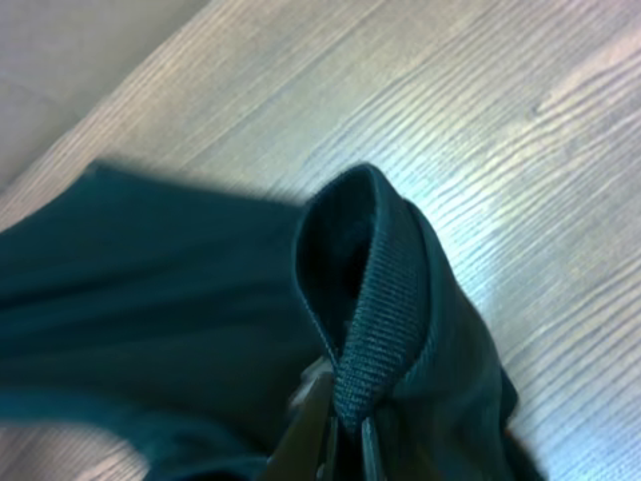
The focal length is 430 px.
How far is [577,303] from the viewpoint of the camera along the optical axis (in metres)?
0.375

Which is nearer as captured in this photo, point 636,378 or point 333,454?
point 333,454

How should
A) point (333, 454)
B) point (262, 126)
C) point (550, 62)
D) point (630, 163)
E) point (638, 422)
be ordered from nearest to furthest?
point (333, 454) → point (638, 422) → point (630, 163) → point (550, 62) → point (262, 126)

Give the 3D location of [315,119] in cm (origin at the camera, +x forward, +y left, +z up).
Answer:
(48.3, 0.4, 13.5)

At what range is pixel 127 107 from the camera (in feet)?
1.865

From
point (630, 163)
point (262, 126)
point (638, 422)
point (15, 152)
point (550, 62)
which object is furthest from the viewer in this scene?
point (15, 152)

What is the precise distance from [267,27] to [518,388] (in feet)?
1.576

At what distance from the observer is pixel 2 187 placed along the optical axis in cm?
61.0

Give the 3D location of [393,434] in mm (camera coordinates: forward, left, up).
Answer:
(64, -11, -29)

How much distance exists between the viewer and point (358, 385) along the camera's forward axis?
82mm

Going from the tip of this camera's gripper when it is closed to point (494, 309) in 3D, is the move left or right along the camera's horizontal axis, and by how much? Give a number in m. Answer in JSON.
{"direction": "right", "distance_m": 0.158}

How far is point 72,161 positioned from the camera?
0.582m

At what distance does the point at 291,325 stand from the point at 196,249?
0.452 feet

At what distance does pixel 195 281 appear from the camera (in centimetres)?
46.9

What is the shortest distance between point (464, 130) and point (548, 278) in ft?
0.546

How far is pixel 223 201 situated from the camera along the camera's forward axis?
49.8 centimetres

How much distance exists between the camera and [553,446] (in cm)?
36.4

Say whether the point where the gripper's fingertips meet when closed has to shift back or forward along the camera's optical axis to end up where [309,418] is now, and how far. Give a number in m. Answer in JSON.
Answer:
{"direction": "back", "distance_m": 0.024}

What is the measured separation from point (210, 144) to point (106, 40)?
0.188 metres

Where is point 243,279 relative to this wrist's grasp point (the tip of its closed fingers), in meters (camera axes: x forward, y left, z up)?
(0.361, 0.085, -0.006)

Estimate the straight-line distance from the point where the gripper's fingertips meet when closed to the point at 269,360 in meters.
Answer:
0.348

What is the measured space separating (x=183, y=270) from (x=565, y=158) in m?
0.404

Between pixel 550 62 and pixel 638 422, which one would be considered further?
pixel 550 62

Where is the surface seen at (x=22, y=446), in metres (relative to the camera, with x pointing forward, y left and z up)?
(0.535, 0.353, -0.245)

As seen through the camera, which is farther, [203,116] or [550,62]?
[203,116]

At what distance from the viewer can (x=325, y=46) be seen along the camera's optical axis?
1.622 feet

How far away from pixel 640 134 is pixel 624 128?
0.014 metres
